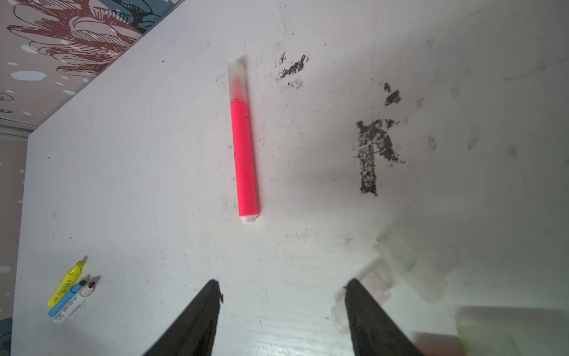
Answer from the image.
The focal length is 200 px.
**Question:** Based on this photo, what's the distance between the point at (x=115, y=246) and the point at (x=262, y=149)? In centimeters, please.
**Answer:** 26.3

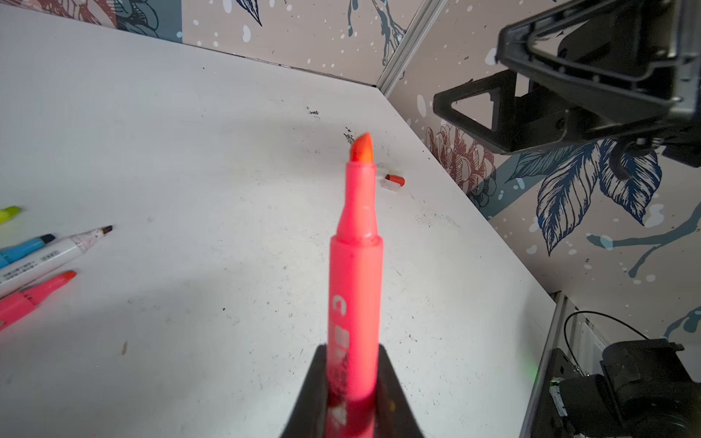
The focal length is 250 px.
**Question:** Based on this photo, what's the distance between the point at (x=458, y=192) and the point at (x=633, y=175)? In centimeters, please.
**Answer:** 30.9

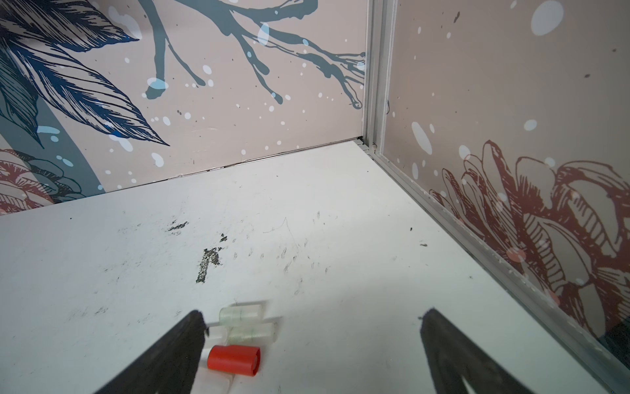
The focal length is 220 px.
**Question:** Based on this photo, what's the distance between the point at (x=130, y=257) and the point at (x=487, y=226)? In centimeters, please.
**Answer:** 46.2

